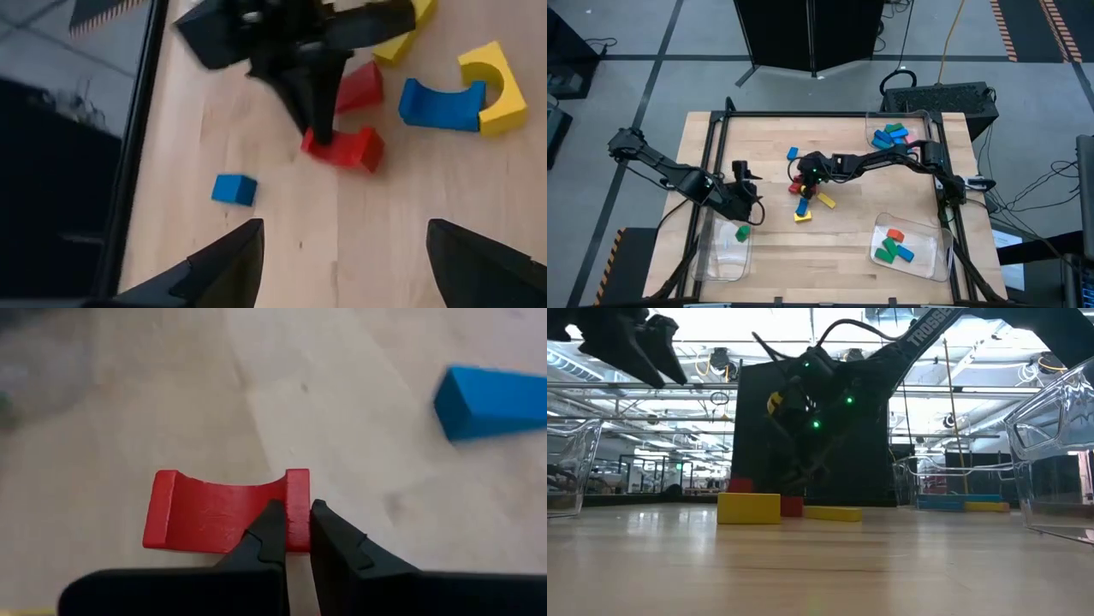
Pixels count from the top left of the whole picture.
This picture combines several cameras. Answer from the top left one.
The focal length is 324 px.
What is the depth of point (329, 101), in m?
0.262
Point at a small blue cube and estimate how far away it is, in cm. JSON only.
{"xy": [233, 188], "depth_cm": 32.7}
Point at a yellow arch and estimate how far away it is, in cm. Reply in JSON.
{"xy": [497, 83], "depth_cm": 24.5}
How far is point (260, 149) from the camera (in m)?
0.353
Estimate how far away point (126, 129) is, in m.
0.451
